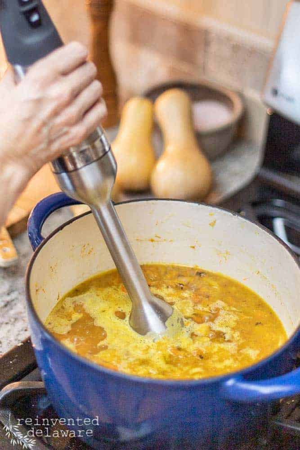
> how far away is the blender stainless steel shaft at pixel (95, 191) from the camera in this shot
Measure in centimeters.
It's about 76.5 cm away.
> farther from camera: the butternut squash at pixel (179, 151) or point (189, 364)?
the butternut squash at pixel (179, 151)
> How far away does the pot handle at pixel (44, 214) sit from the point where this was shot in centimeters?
I'd say 87.5 cm.
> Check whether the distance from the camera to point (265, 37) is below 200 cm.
Yes
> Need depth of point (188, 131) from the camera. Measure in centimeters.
About 117.4 cm from the camera.
